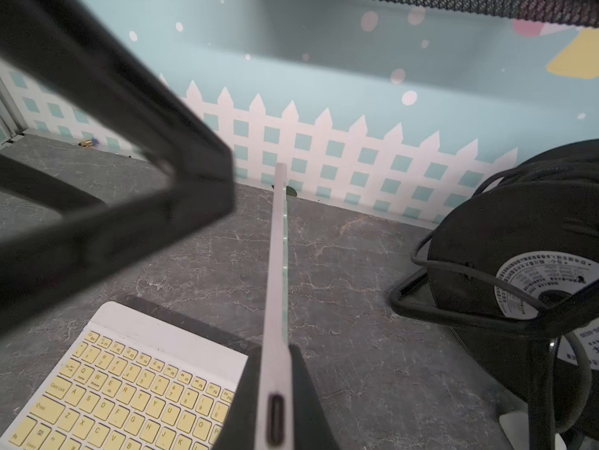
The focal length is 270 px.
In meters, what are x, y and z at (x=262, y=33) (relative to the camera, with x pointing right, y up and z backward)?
(-0.057, 0.272, -0.402)

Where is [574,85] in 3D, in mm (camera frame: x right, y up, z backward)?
(374, 178, -401)

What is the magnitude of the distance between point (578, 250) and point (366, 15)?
347 millimetres

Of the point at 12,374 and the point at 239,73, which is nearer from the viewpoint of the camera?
the point at 12,374

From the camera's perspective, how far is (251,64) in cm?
43.2

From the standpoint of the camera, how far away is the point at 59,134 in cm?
58.1

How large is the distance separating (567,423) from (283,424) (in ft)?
1.191

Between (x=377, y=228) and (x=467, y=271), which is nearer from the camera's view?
(x=467, y=271)

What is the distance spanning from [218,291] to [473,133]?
463 millimetres

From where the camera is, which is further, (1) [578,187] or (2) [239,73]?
(2) [239,73]

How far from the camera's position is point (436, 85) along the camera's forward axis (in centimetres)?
42.5

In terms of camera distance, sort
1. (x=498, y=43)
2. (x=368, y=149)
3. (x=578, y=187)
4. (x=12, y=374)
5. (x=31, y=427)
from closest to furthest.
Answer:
(x=578, y=187) → (x=31, y=427) → (x=12, y=374) → (x=498, y=43) → (x=368, y=149)

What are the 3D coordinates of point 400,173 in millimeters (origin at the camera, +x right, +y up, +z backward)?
(187, 92, -531)

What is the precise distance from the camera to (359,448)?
1.012ft

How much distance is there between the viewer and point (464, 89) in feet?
1.388

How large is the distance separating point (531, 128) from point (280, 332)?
0.538m

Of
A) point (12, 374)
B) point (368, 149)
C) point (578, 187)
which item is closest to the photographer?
point (578, 187)

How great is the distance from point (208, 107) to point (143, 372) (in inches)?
15.99

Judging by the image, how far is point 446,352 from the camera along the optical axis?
0.394m

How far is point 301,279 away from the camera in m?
0.428

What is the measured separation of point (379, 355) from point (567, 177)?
26.8 cm

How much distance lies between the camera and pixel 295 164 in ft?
1.811

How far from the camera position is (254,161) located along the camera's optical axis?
557mm
